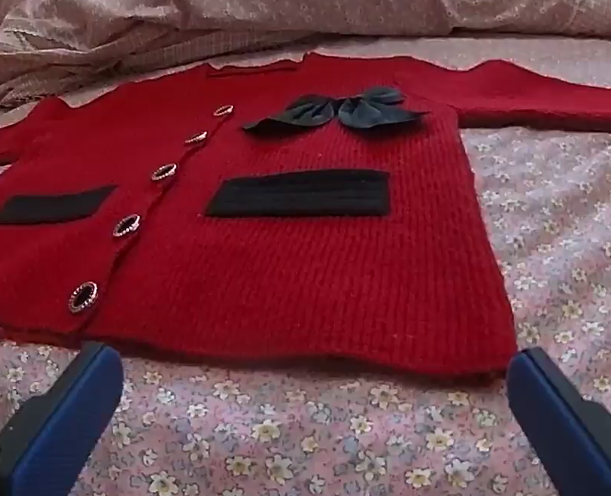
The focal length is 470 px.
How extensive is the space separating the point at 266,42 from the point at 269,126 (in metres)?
0.304

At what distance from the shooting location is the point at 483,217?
0.277 meters

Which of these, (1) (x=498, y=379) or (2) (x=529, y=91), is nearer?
(1) (x=498, y=379)

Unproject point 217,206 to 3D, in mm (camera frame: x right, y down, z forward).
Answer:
(-58, -27, 304)

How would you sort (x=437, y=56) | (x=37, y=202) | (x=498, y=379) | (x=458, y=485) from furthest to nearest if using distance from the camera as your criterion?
(x=437, y=56) → (x=37, y=202) → (x=498, y=379) → (x=458, y=485)

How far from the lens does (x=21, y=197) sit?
1.172 ft

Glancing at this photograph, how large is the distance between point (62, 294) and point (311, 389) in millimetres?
156

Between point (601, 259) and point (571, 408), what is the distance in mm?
193

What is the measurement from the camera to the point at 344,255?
251mm

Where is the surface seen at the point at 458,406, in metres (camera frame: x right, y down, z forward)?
(0.065, 0.069, 0.183)

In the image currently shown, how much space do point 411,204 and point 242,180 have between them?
4.73 inches

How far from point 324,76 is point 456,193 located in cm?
29.3

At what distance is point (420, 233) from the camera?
0.262 metres

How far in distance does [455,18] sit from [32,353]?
0.676 metres

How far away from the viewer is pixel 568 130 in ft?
1.171

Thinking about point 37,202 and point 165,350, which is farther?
point 37,202

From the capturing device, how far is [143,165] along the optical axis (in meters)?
0.373

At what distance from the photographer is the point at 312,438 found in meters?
0.180

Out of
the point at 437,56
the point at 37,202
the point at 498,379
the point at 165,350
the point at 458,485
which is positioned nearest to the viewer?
the point at 458,485

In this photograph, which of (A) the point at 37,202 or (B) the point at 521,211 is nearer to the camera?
(B) the point at 521,211

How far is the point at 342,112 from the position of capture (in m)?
0.415

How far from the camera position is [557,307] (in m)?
0.213

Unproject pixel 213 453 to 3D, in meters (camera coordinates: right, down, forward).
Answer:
(-0.038, 0.086, 0.178)
